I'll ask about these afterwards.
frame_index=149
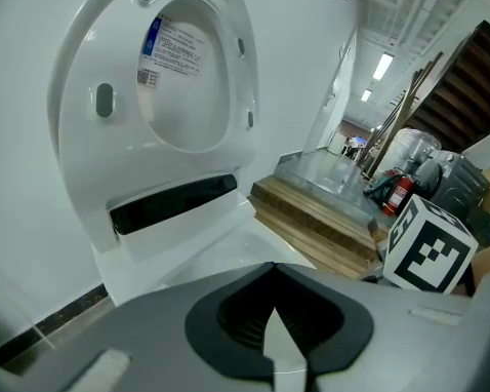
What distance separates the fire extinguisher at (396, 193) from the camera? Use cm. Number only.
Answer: 102
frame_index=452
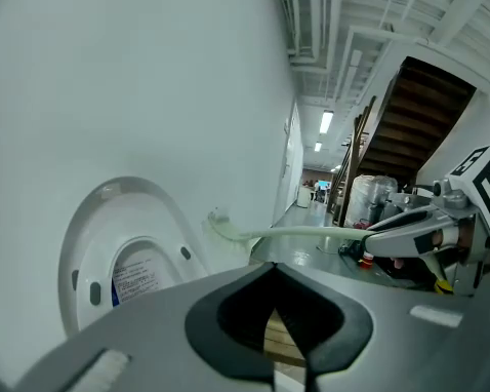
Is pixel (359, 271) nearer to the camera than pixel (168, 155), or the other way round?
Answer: pixel (168, 155)
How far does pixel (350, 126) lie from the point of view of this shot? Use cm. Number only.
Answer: 275
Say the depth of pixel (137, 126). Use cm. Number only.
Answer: 32
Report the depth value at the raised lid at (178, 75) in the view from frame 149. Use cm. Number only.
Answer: 25
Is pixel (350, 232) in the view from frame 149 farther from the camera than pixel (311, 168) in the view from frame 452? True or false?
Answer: False.
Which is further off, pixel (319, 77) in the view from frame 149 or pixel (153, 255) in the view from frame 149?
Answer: pixel (319, 77) in the view from frame 149
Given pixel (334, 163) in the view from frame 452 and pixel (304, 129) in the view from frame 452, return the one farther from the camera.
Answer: pixel (334, 163) in the view from frame 452
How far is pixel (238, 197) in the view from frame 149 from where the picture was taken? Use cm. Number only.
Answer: 46
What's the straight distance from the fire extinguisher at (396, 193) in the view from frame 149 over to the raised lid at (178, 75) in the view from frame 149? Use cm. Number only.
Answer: 171
